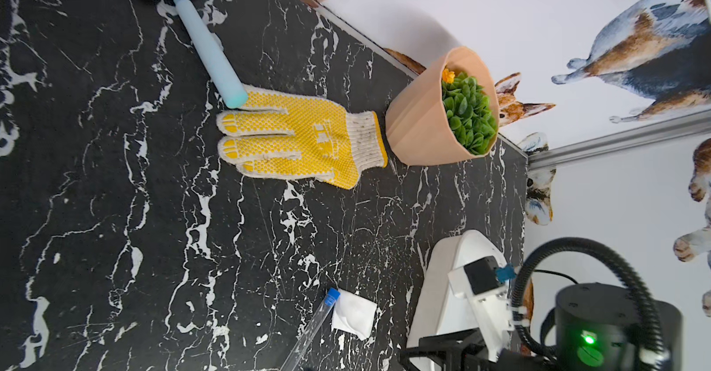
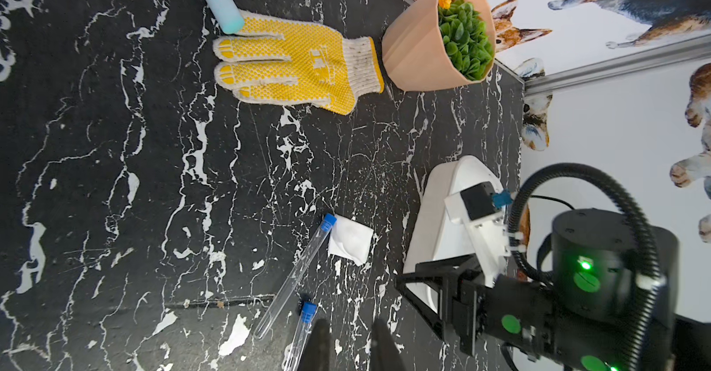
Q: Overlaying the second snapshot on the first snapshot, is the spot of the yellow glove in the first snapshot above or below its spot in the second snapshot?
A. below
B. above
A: A.
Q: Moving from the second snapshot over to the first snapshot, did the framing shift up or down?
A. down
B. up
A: B.
